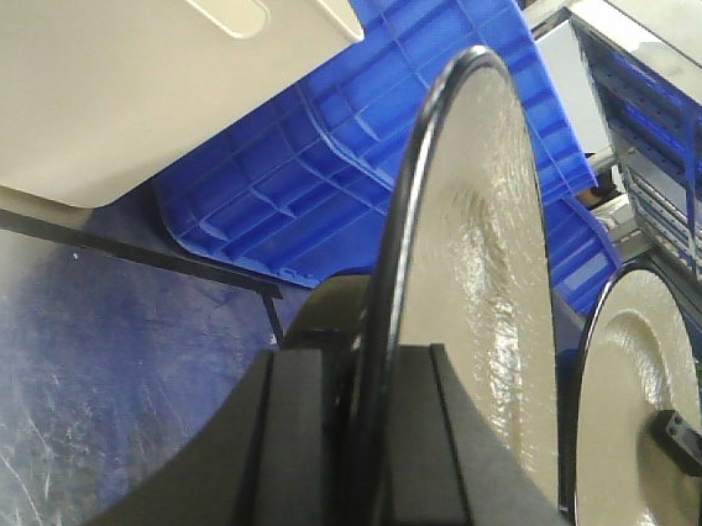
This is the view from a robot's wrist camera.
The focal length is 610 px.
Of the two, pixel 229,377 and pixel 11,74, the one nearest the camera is pixel 11,74.
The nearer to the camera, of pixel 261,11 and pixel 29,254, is pixel 261,11.
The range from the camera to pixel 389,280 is 9.6 cm.
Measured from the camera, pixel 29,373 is 34.6 cm away.
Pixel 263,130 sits 47.5 cm from the camera.
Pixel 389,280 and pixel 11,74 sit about 29.2 cm from each other.
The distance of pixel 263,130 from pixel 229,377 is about 20.2 cm.
